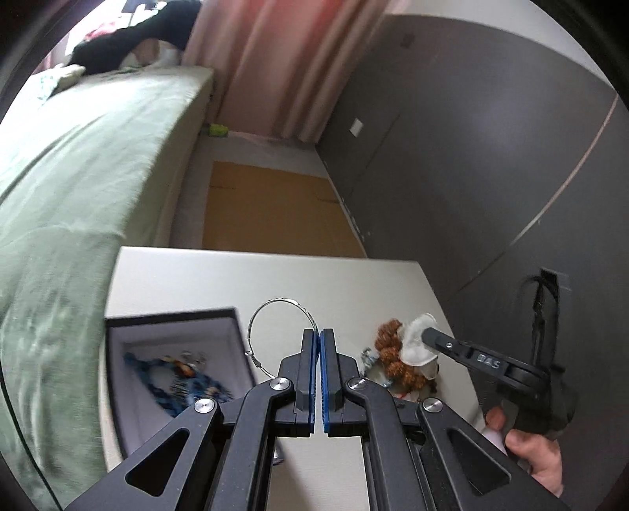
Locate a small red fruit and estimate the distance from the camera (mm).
not visible
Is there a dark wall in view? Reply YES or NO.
YES
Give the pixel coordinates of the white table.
(236,279)
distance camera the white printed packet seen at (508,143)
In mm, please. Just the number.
not in the image
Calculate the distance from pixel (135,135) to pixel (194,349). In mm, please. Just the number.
467
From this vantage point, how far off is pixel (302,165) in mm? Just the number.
1352
